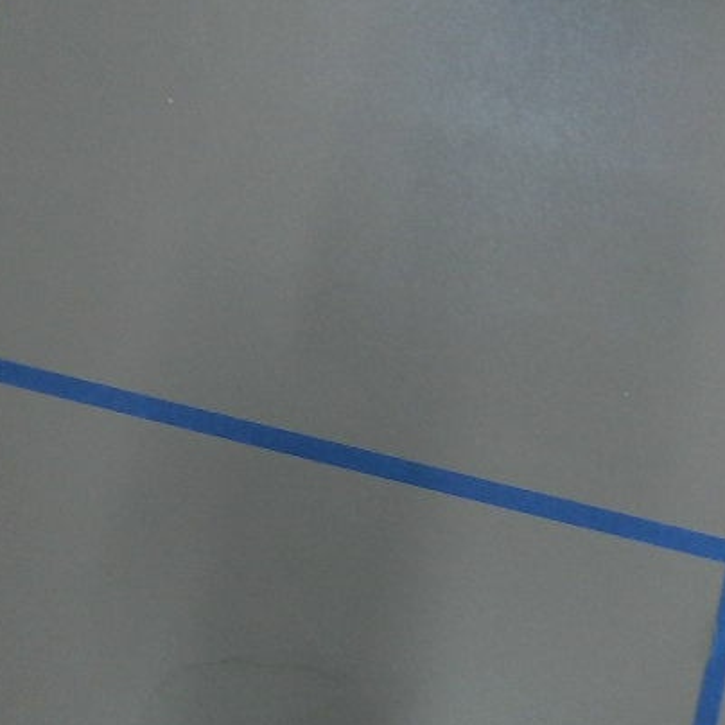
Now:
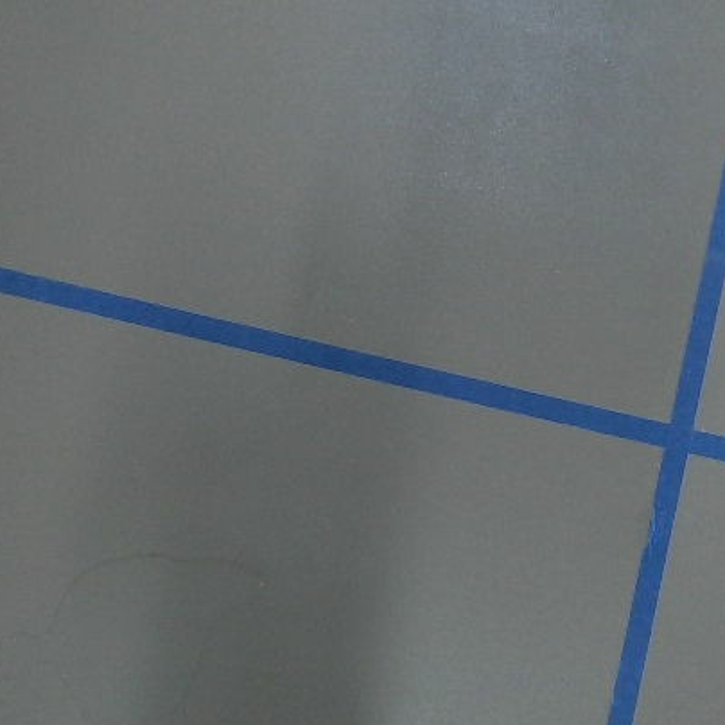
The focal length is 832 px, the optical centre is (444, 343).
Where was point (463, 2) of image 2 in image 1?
[536, 136]
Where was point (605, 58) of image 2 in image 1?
[669, 189]
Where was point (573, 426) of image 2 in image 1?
[639, 541]
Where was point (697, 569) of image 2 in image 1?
out of view
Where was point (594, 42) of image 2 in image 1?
[659, 174]
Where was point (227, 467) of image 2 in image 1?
[310, 577]
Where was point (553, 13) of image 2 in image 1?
[620, 146]
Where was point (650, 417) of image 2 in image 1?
[712, 533]
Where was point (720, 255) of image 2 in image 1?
out of view
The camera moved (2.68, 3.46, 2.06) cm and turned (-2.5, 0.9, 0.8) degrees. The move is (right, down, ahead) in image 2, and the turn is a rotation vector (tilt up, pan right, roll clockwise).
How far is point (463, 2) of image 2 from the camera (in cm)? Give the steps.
In image 1: (536, 136)
Lens distortion: small
Corrected for the turn = (536, 136) rotated by (2.5, -0.9, -0.8) degrees = (521, 96)
Shift in y = 96 - 2 = 94 px
Pixels from centre = 96 - 343 = -247 px
Depth = (focal length * move down - pixels from centre * move ahead) / shift = (832 * 3.46 - (-247) * 2.06) / 94 = (2878.72 - (-508.82)) / 94 = 3387.54 / 94 = 36.0 cm
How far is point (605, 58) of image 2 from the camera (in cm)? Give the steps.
In image 1: (669, 189)
Lens distortion: small
Corrected for the turn = (669, 189) rotated by (2.5, -0.9, -0.8) degrees = (655, 149)
Shift in y = 149 - 58 = 91 px
Pixels from centre = 149 - 343 = -194 px
Depth = (focal length * move down - pixels from centre * move ahead) / shift = (832 * 3.46 - (-194) * 2.06) / 91 = (2878.72 - (-399.64)) / 91 = 3278.36 / 91 = 36.0 cm
